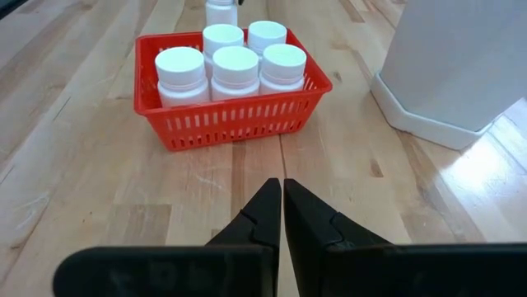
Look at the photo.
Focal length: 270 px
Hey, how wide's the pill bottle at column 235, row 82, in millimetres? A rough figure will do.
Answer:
34
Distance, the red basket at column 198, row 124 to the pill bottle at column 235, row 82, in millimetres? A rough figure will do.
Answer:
44
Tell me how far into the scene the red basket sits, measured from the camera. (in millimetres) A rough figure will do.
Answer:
212
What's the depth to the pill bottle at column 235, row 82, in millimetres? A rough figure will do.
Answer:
207
